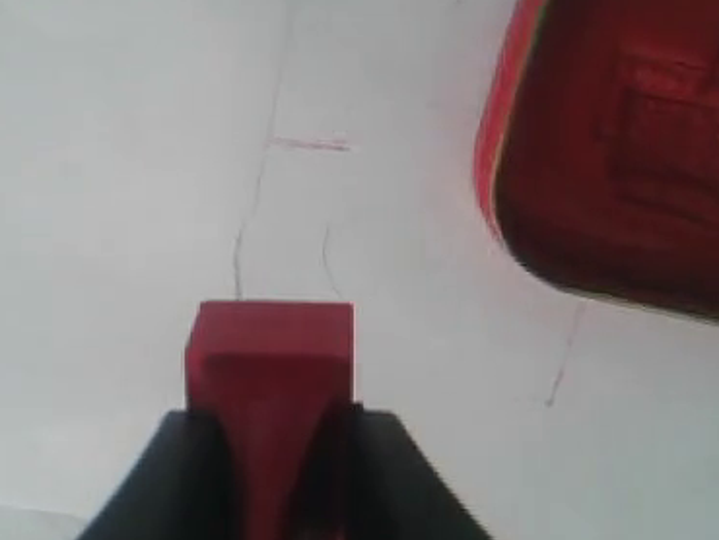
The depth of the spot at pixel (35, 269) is 0.232 meters.
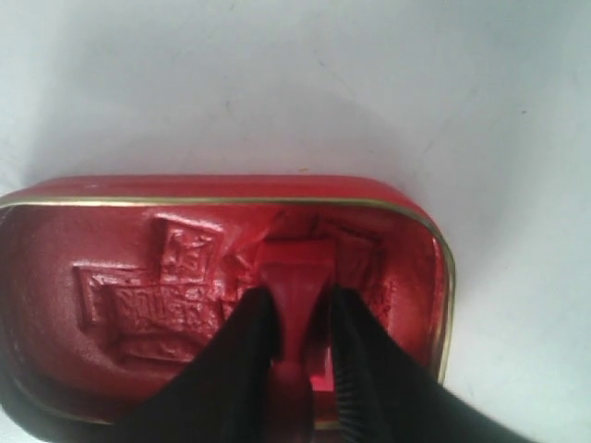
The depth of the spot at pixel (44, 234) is 0.133 meters.
